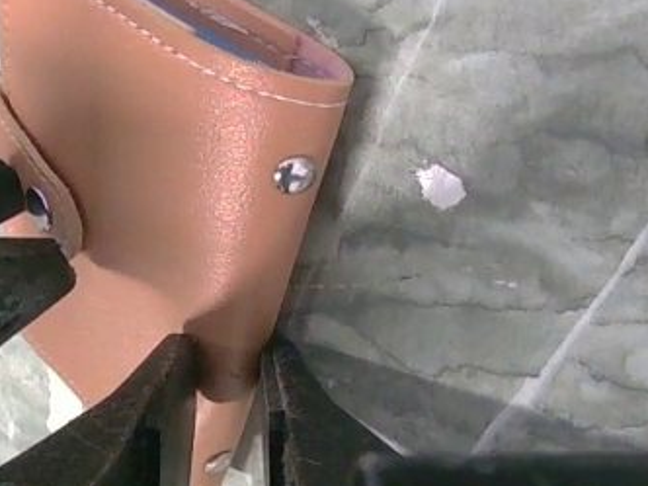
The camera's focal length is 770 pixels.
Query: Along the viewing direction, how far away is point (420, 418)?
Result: Roughly 13.5 cm
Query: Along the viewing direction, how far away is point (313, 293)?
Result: Roughly 14.1 cm
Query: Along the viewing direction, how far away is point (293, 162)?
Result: Roughly 11.6 cm
